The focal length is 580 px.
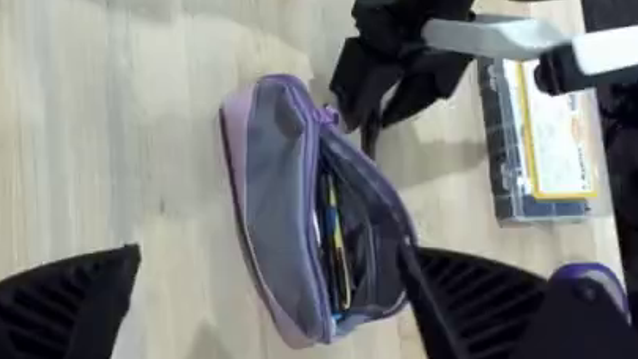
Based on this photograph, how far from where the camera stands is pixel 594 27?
2.097 metres

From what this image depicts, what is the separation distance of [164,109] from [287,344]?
0.731 feet

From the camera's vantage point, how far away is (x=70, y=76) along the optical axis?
17.34 inches

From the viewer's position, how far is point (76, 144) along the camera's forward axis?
0.433 meters

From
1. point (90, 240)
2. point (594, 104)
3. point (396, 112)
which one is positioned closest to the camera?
point (90, 240)

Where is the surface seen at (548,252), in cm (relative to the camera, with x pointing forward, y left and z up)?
(64.1, -24.4, -7.9)

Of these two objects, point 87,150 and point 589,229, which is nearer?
point 87,150

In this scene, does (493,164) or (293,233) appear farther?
(493,164)

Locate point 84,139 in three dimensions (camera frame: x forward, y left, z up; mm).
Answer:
(436, 183, 32)

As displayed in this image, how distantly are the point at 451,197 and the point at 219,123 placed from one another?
248mm

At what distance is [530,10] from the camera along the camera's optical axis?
0.694 meters

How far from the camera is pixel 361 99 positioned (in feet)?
1.530

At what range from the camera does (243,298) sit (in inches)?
18.59

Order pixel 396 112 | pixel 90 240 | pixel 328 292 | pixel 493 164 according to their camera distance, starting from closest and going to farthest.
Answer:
pixel 90 240 < pixel 328 292 < pixel 396 112 < pixel 493 164

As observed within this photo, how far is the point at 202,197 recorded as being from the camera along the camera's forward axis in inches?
18.58

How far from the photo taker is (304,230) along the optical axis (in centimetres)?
42.3

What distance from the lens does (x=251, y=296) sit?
47.5 cm

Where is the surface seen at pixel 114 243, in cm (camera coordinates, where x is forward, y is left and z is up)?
(43.1, 15.8, -4.9)

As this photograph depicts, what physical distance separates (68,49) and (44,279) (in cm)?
35.1

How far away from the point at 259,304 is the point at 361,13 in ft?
0.813

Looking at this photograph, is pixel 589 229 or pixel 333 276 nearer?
pixel 333 276

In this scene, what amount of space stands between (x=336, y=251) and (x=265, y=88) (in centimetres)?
14.5

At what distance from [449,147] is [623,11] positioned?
6.297ft
